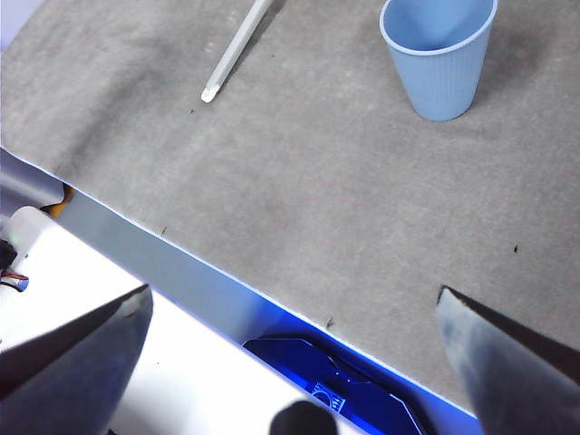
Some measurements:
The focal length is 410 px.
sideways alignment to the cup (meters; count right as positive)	0.13
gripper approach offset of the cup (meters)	0.28
